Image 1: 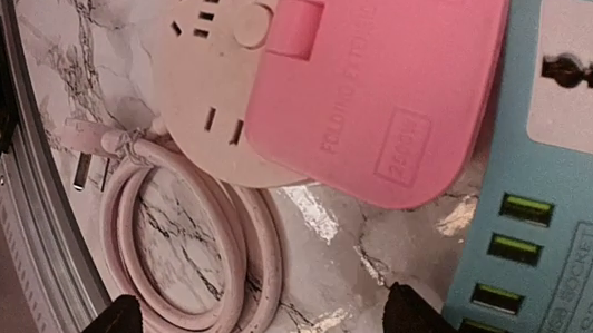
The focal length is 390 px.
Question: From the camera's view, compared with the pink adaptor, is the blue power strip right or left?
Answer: right

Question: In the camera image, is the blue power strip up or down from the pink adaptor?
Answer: down

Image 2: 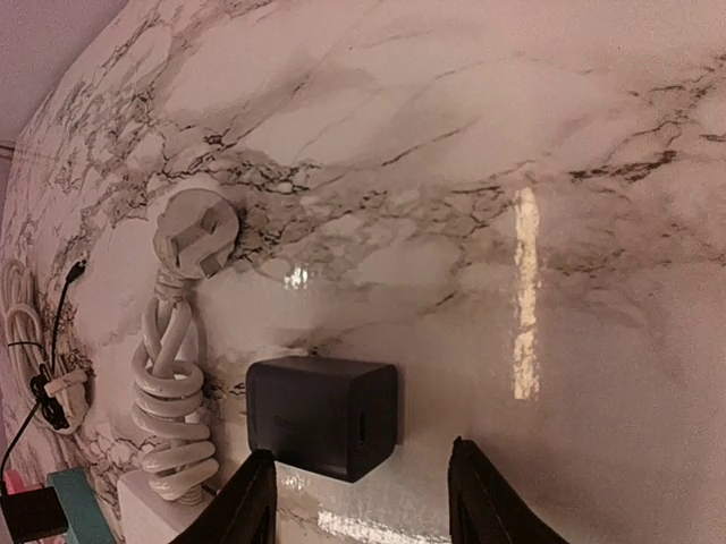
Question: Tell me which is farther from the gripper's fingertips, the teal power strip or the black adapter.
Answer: the teal power strip

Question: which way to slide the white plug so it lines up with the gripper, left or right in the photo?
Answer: right

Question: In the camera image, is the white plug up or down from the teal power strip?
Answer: up

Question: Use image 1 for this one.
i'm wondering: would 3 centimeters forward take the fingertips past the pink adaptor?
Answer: yes

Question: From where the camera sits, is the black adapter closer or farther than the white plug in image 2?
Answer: closer

